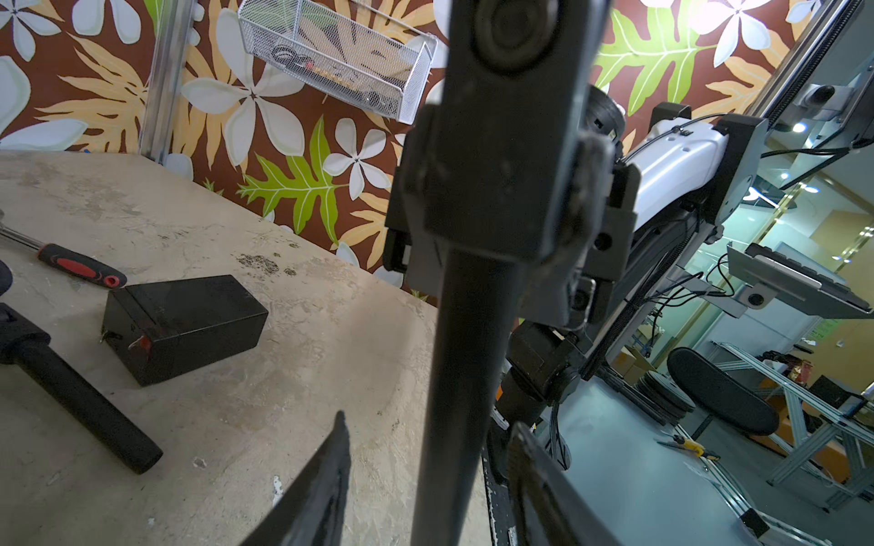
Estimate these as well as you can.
(1) will need to grip the small black box at (174,325), how wide is it
No need to be exact.
Solution: 79 mm
(2) Guess how far the small black box at (174,325) is from the lens. No need to be exact.
Solution: 250 mm
